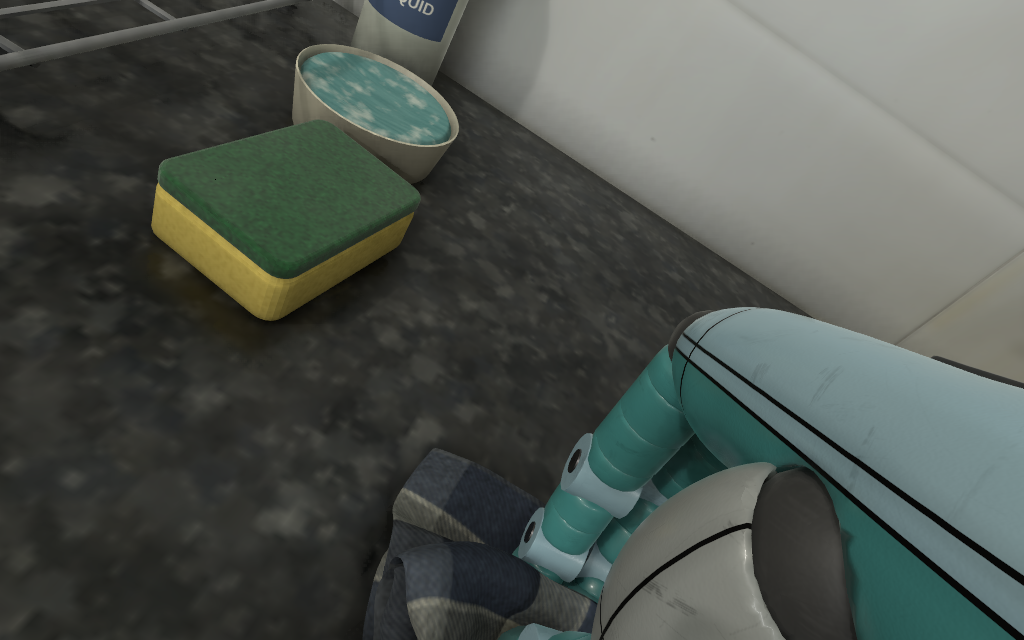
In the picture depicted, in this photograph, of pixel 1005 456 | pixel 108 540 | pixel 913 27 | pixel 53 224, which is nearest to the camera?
pixel 1005 456

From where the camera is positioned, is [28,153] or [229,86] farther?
[229,86]

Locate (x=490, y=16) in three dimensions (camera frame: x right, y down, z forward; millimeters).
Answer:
(-16, -223, 441)

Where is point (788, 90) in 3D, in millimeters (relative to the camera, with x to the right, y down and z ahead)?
(191, -159, 414)

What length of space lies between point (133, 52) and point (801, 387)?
0.35m

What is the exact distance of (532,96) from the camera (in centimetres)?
46.4

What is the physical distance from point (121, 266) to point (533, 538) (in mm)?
176

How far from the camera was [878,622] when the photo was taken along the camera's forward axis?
0.07 meters

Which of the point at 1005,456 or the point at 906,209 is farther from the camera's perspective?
the point at 906,209

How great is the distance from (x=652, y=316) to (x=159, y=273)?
0.879 feet

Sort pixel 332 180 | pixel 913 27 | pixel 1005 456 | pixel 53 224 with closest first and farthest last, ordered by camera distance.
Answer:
pixel 1005 456, pixel 53 224, pixel 332 180, pixel 913 27

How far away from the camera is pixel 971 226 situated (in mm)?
430

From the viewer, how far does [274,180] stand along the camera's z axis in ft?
0.79

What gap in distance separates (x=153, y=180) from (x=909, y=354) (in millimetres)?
275

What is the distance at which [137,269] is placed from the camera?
22.1 cm

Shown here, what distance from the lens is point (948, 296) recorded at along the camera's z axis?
0.46 m

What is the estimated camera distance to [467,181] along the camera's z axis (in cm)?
37.8

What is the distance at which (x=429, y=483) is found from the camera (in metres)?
0.21

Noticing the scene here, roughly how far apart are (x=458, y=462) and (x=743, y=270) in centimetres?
35.9

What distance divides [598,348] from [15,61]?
0.918 feet

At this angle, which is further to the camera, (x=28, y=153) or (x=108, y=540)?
(x=28, y=153)

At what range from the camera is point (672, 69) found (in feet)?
1.40

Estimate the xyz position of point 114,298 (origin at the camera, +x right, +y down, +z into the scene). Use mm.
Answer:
(-138, -7, 208)
